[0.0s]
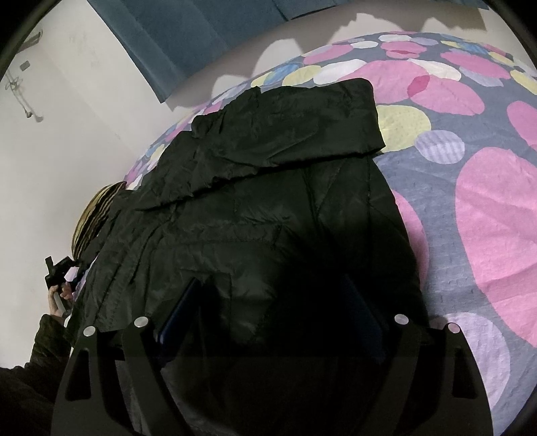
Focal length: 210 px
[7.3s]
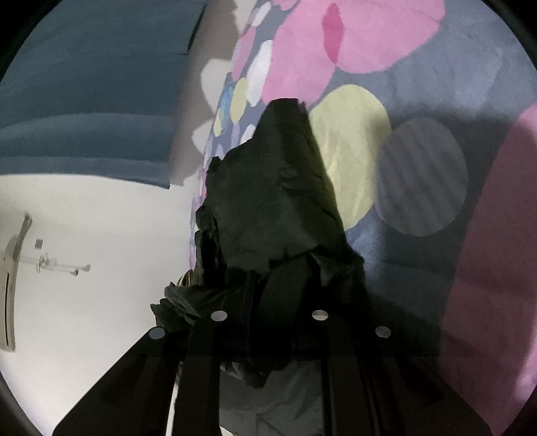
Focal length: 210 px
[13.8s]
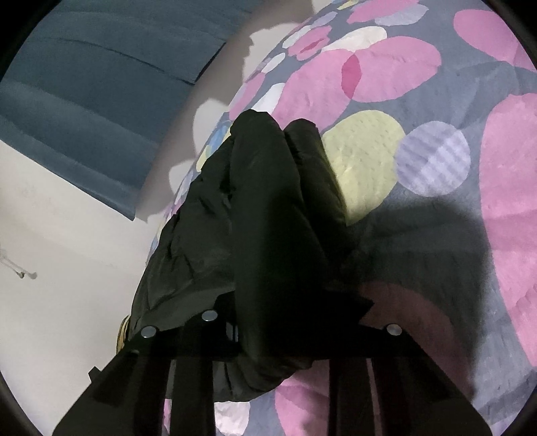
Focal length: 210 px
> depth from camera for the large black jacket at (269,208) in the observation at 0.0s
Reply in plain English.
Estimated at 16.6 cm.
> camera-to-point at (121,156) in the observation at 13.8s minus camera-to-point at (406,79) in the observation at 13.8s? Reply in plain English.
It's 49.4 cm deeper.
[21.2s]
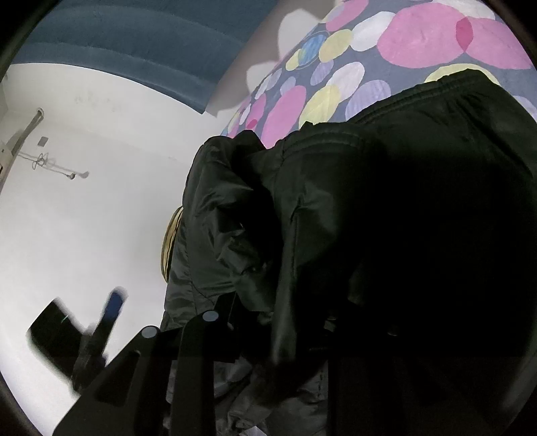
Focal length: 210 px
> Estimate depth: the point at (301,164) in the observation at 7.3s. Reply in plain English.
Maybe 12.5 cm.
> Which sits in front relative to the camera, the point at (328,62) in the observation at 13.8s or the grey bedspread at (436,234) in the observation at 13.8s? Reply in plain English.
The grey bedspread at (436,234) in the observation at 13.8s is closer to the camera.
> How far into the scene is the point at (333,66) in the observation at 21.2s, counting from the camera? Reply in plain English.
Somewhere near 26.2 cm.
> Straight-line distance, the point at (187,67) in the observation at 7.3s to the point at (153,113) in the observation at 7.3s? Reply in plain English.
I'd say 18.9 cm.
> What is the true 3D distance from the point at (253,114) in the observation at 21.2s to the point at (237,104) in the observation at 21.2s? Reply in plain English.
Approximately 36.3 cm.
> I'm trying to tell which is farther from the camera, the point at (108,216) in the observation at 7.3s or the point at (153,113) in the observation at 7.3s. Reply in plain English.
The point at (108,216) in the observation at 7.3s, by depth.
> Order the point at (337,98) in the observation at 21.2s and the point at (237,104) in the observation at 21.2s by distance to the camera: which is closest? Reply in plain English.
Going with the point at (337,98) in the observation at 21.2s.
